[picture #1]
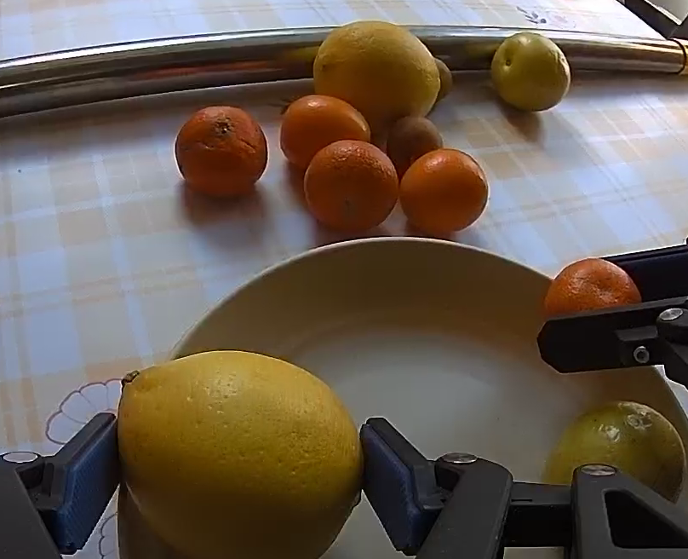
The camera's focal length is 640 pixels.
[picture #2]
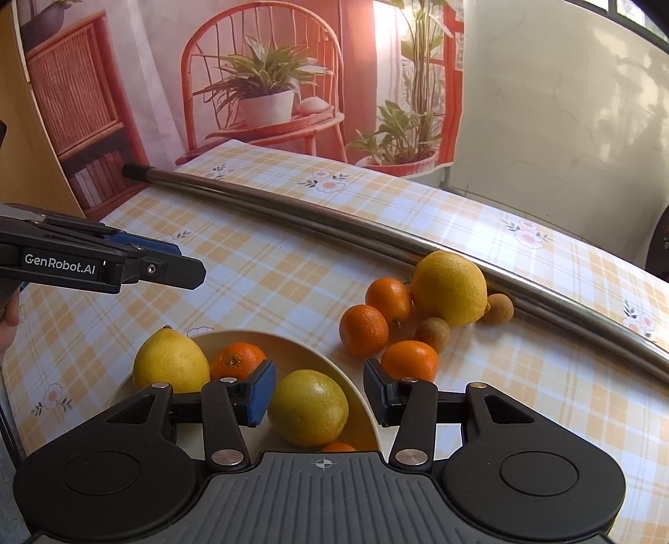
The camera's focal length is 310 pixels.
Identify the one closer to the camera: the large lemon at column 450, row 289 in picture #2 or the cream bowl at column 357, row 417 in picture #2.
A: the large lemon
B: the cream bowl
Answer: B
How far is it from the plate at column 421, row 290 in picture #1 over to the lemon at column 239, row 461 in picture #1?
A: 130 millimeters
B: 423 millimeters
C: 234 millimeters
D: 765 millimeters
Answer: A
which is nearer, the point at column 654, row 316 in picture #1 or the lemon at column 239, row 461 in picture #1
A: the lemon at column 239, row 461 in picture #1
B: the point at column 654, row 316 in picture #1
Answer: A
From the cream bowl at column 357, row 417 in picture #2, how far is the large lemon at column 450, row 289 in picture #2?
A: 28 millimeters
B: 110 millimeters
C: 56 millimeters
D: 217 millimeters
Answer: B
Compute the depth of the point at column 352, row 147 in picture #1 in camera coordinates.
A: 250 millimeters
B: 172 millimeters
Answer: A
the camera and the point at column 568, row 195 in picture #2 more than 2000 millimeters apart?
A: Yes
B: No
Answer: B
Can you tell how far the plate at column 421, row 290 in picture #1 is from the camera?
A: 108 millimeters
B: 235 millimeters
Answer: B
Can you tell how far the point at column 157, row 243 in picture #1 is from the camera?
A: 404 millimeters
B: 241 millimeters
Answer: B
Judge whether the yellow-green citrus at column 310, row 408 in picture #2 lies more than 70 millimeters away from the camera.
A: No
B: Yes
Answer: B
